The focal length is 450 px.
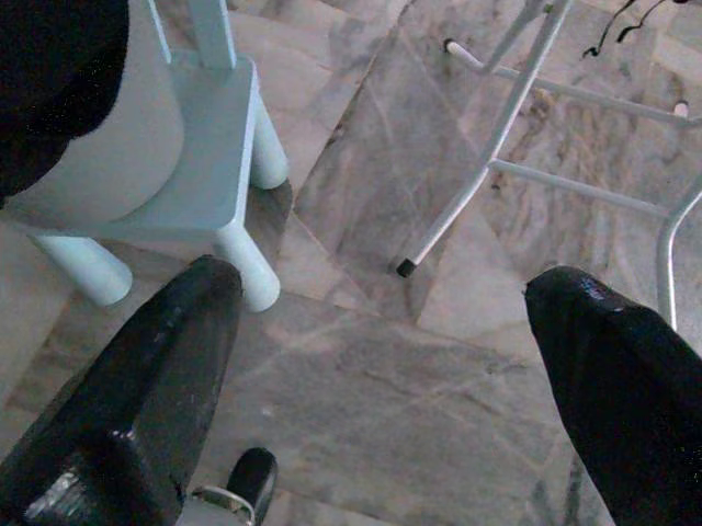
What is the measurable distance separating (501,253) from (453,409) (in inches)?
12.25

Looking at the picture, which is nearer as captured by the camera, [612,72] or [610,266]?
[610,266]

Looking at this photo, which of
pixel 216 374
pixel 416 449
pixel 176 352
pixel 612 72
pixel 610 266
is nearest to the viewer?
pixel 176 352

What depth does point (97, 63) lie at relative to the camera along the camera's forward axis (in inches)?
11.60

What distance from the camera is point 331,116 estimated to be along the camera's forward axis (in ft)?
3.138

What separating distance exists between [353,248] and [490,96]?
49.2 centimetres

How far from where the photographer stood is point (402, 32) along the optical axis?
1.062 m

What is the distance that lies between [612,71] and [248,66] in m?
0.900

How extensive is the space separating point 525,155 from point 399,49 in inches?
15.09

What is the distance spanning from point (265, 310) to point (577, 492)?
23.45 inches

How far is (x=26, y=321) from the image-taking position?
0.754 m

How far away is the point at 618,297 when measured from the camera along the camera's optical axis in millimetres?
78

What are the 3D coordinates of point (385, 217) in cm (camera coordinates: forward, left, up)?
(87.4, -6.6, 8.1)

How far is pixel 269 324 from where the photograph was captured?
77.8 cm

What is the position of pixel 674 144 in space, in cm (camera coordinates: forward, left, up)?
(98.8, -71.6, 25.6)

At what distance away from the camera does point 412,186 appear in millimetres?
904

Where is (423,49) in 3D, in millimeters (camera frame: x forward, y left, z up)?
(1045, -170, 493)

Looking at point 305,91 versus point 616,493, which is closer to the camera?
point 616,493

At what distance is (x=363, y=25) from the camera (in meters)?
1.061

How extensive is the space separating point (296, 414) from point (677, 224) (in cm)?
71.4

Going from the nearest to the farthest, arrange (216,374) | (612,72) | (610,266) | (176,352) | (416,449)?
(176,352), (216,374), (416,449), (610,266), (612,72)

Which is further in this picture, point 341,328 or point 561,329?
point 341,328

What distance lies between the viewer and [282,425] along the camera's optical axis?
0.719 meters
